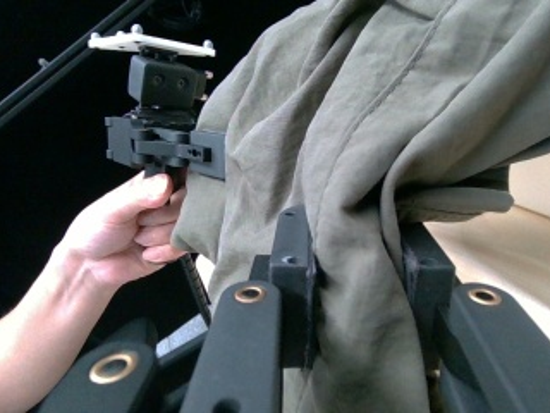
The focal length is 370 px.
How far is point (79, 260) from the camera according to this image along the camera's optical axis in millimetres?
308

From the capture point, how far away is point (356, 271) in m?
0.075

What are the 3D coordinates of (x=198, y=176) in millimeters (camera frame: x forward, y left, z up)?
(227, 45, 18)

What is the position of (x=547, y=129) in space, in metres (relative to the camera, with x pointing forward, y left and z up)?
(0.074, -0.057, 0.016)

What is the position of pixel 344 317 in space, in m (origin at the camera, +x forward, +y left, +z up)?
(0.073, -0.014, -0.022)

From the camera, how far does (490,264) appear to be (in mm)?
261

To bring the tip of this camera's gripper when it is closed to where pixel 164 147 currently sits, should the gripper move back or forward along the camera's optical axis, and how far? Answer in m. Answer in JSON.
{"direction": "forward", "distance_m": 0.115}

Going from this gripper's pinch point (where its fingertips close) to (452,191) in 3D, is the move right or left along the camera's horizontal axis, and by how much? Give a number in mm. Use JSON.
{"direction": "right", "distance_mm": 23}

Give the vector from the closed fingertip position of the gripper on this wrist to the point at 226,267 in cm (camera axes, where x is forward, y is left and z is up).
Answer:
(4.8, 3.9, -1.9)

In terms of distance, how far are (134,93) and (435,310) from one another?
0.271 m

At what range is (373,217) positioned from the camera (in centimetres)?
8.0

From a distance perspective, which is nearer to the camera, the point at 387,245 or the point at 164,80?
the point at 387,245

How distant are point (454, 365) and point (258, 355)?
0.122ft

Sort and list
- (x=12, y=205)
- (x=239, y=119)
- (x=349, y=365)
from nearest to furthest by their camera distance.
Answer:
(x=349, y=365), (x=239, y=119), (x=12, y=205)

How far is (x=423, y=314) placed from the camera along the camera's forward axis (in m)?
0.073

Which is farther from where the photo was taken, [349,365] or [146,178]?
[146,178]

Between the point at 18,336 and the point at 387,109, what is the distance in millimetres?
389

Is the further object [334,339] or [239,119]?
[239,119]

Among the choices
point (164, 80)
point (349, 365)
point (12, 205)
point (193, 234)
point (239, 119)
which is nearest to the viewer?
point (349, 365)

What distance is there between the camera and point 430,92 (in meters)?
0.080

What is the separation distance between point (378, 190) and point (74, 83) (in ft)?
3.551

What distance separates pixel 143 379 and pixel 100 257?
27.8 centimetres

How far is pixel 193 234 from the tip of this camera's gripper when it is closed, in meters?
0.135

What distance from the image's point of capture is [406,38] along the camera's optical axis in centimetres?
8.6

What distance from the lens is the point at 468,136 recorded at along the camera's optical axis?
0.073 metres

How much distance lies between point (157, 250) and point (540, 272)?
27.3cm

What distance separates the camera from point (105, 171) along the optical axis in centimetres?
108.4
